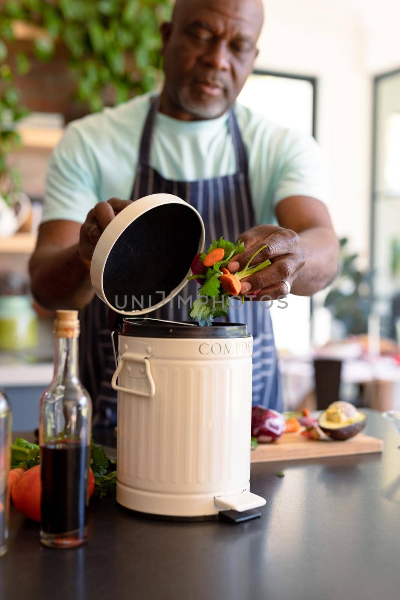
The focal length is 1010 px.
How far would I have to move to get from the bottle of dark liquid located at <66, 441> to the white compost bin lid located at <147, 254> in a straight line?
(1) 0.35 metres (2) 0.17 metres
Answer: (1)
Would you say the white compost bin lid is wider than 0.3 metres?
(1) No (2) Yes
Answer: (1)
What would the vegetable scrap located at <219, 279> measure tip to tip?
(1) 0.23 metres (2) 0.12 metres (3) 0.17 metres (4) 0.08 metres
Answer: (2)
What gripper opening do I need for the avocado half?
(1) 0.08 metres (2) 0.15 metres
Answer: (1)
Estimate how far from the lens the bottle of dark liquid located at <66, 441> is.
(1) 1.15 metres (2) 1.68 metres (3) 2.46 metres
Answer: (1)
